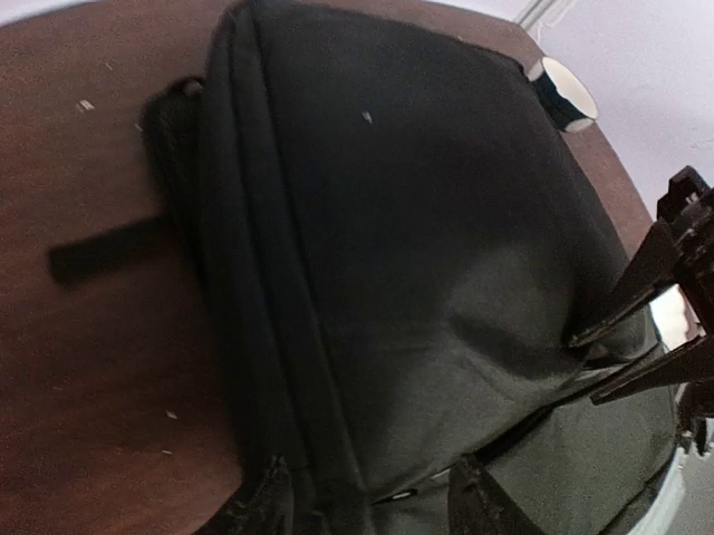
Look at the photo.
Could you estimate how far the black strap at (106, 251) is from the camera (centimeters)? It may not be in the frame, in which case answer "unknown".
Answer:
about 19.4 cm
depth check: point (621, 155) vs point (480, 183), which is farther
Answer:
point (621, 155)
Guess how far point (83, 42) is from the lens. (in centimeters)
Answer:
about 22.9 cm
